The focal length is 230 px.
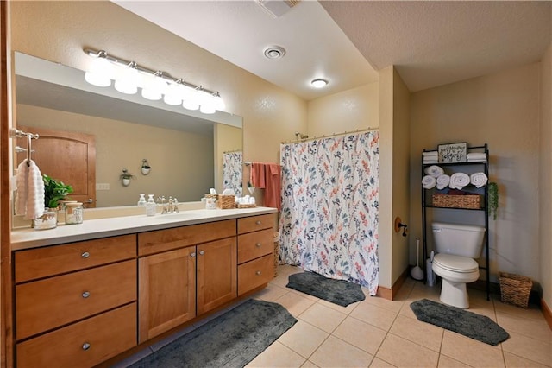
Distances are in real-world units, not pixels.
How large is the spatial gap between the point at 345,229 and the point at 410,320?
38.9 inches

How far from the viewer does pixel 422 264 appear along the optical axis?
2.70 metres

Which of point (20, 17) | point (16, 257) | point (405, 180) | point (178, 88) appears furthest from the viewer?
point (405, 180)

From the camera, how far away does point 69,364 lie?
116cm

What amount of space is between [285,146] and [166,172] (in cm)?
163

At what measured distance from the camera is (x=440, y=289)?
7.73 ft

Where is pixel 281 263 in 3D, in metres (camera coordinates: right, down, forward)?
(0.08, 1.10, 3.10)

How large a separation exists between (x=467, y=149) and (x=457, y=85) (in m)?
0.73

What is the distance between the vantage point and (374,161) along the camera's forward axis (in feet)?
7.67

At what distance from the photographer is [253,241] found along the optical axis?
2.12 metres

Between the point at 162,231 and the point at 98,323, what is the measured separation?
1.85 ft

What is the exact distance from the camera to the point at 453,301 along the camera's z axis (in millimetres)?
2053

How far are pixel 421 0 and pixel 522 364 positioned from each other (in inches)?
91.3

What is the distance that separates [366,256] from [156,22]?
9.72 ft

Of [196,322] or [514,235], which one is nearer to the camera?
[196,322]

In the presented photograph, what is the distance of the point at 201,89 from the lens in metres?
2.26

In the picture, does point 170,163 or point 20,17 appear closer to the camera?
point 20,17

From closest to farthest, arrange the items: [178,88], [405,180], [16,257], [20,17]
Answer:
[16,257], [20,17], [178,88], [405,180]

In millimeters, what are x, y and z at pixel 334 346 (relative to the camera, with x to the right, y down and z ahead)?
(402, 1122, 1560)

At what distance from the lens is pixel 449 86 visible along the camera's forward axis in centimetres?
256

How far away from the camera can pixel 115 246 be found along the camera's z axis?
1.30m

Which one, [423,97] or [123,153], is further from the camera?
[423,97]

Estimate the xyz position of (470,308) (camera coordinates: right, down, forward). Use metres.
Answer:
(1.73, 1.11, 2.01)
